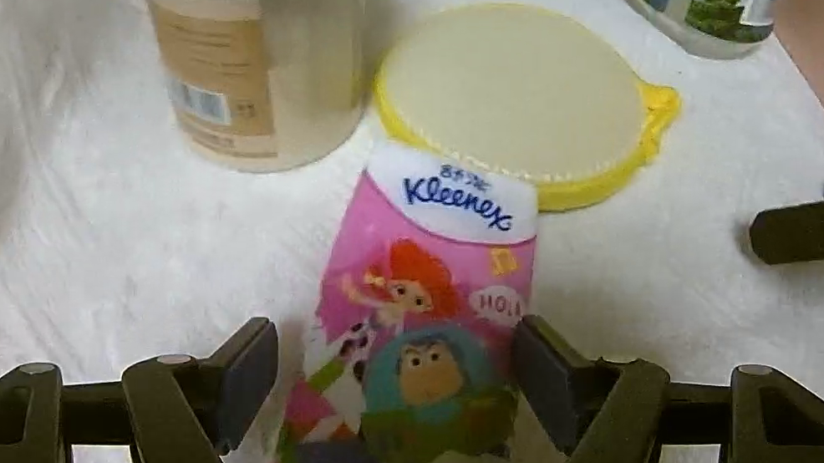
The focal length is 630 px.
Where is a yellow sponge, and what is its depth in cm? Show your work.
Location: (512, 93)
Edge pixels: (398, 38), (650, 160)
Apparent span = sqrt((650 - 398)^2 + (160 - 38)^2) = 280 px
Real span: about 10.8 cm
Depth = focal length * real span / apparent span = 630 * 10.8 / 280 = 24.3 cm
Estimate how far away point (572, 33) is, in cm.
25.3
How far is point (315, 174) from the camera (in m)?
0.220
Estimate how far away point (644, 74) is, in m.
0.268
